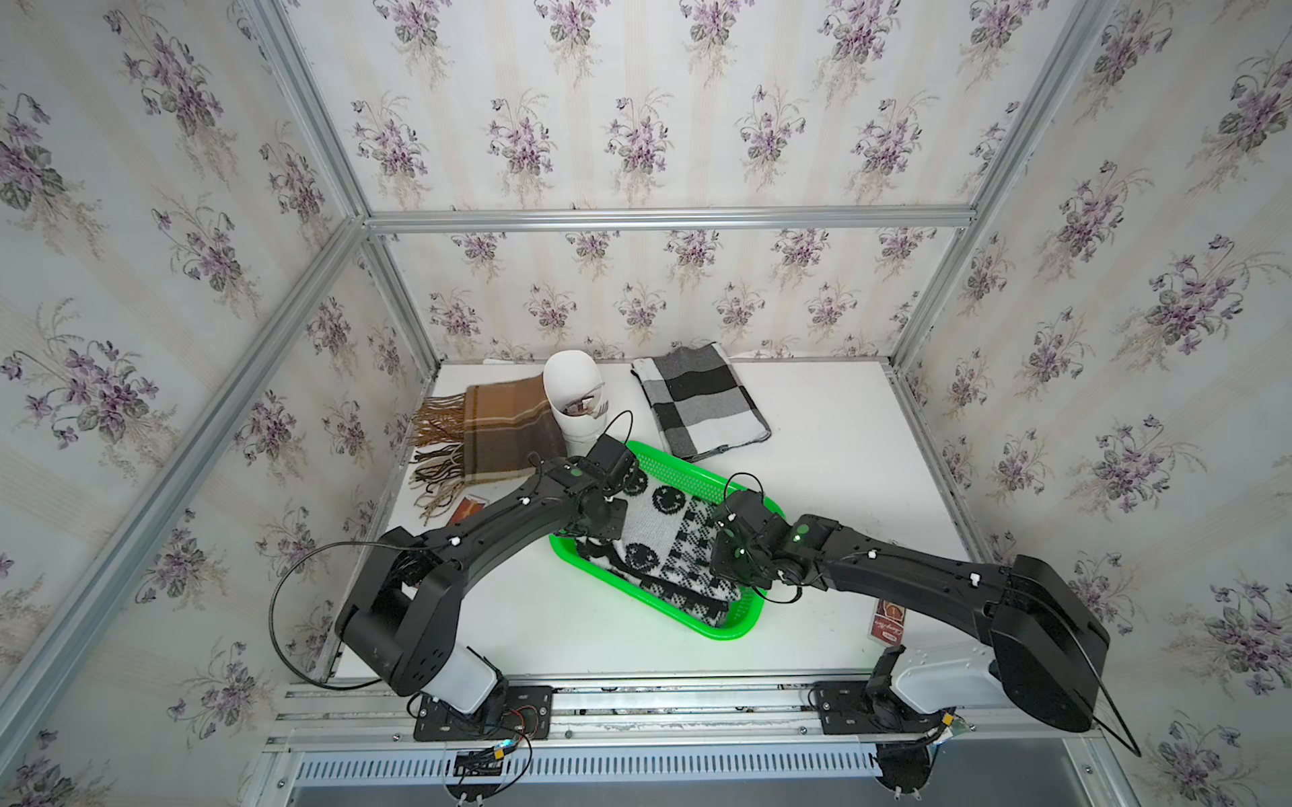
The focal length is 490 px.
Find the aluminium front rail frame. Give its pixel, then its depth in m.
(753, 729), 0.737 m
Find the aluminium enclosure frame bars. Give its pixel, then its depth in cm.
(374, 222), 95.5 cm
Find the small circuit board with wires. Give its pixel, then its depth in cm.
(480, 761), 72.3 cm
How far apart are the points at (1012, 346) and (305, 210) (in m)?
1.27
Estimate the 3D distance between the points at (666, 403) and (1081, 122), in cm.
84.8
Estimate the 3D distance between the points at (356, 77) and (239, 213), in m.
0.30
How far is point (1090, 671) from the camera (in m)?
0.43
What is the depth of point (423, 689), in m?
0.46
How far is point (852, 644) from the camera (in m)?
0.81
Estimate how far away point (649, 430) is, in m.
1.10
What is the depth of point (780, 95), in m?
0.84
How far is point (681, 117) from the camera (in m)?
0.86
